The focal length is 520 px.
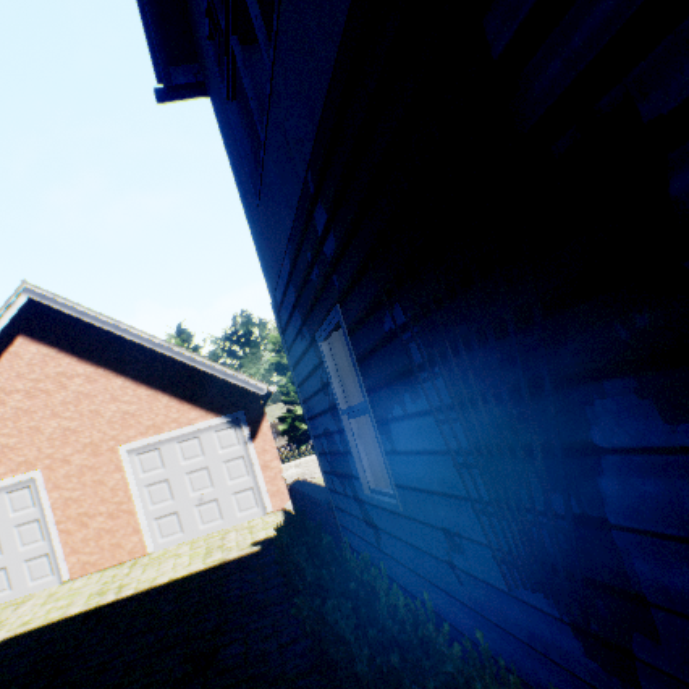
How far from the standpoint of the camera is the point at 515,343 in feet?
5.92

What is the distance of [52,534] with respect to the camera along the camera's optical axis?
1301cm

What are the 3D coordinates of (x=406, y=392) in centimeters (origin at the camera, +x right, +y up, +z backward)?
(36, -28, -300)

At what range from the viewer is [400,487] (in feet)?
11.8

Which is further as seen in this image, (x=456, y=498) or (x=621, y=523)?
(x=456, y=498)

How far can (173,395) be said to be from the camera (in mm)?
14409

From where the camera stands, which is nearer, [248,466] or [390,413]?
[390,413]

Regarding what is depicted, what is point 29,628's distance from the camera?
9.97 metres

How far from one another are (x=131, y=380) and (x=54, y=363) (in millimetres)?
2061

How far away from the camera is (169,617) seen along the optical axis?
8.01 m

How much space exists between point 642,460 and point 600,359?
0.30 m

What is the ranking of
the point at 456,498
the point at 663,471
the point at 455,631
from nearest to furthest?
the point at 663,471, the point at 456,498, the point at 455,631

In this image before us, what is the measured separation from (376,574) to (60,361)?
40.1 feet

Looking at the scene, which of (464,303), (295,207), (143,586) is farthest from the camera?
(143,586)

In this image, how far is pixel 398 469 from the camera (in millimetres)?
3513

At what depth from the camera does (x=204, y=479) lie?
46.4 ft

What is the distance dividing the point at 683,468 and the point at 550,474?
22.7 inches

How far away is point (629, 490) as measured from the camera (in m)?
1.48

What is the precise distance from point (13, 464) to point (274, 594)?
9.48 m

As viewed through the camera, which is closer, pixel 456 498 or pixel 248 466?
pixel 456 498

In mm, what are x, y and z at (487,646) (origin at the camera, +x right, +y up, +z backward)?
(792, -1667, -2725)

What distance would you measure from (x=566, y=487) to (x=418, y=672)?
1933mm

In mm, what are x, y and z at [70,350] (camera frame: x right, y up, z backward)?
(-7512, -182, -14092)
